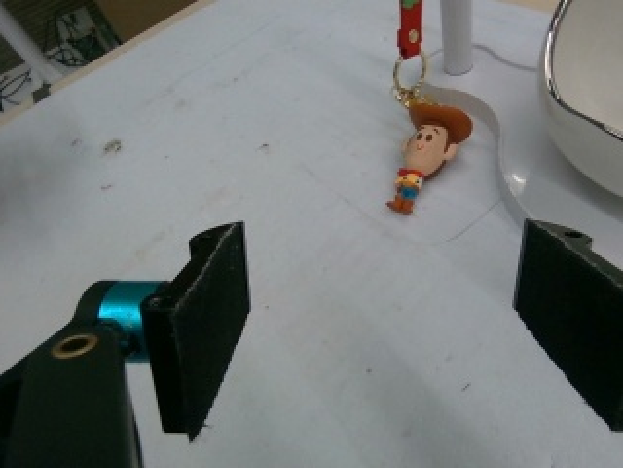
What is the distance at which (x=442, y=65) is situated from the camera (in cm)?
30.8

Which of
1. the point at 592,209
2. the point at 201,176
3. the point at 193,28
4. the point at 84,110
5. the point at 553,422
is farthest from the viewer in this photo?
the point at 193,28

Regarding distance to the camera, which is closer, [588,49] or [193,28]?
[588,49]

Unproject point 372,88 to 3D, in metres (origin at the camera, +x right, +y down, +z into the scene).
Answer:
(0.049, -0.115, 0.332)

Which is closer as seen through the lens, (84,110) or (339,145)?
(339,145)

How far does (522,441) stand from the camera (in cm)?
16.3

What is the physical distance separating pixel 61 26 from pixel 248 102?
2.092 meters

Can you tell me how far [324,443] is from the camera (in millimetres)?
184

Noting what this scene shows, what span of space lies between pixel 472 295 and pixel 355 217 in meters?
0.084

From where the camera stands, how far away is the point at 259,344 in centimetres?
22.3

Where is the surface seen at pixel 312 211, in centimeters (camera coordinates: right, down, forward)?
(0.1, -1.4, 27.0)

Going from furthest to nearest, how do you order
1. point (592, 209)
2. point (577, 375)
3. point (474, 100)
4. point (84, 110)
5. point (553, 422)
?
point (84, 110) > point (474, 100) > point (592, 209) > point (553, 422) > point (577, 375)

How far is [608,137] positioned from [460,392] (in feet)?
0.395

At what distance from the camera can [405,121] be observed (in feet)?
0.977

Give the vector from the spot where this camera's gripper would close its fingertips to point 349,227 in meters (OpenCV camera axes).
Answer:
(0.007, -0.011, 0.142)

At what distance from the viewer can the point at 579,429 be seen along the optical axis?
159 millimetres

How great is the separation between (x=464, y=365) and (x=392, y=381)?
0.109ft

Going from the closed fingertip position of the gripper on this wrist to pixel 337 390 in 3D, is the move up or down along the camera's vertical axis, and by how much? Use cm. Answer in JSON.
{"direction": "down", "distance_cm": 6.6}

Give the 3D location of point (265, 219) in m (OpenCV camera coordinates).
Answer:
(-0.029, -0.009, 0.277)

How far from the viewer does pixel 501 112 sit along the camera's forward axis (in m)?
0.260

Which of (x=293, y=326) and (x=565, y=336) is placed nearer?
(x=565, y=336)

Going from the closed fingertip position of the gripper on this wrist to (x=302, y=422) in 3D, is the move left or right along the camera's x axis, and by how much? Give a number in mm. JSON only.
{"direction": "left", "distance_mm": 20}

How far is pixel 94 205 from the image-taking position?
1.119 feet

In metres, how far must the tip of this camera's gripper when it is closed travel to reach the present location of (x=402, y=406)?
0.103

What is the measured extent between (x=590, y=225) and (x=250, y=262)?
185mm

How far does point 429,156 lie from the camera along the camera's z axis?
246 mm

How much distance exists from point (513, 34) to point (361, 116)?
14.3 cm
